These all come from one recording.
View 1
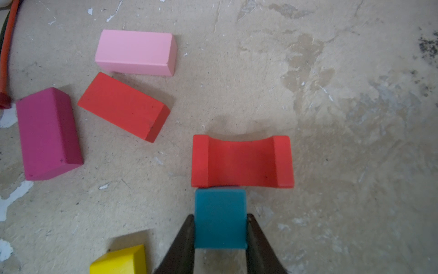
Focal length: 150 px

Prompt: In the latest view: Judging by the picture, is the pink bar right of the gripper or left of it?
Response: left

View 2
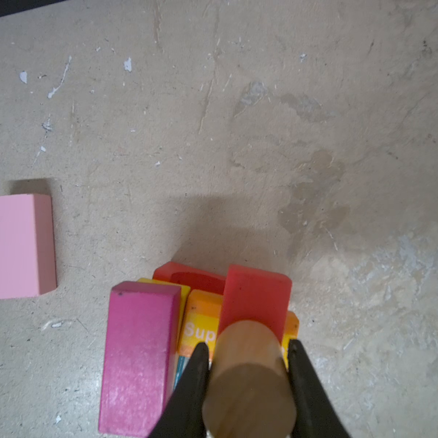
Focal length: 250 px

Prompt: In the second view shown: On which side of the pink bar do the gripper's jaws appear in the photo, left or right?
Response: right

